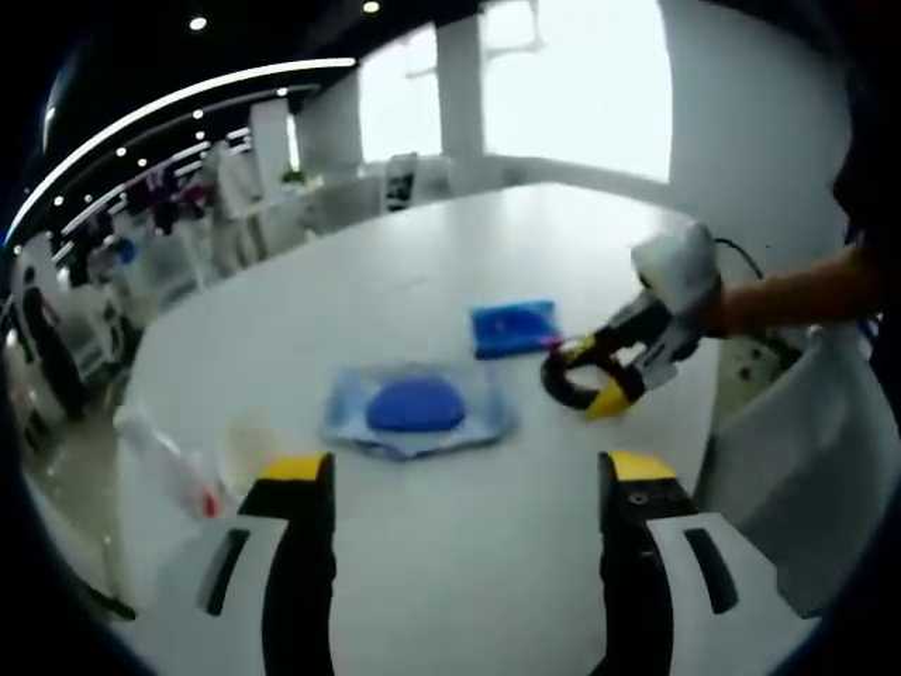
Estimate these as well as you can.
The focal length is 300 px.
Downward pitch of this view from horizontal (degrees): 37°
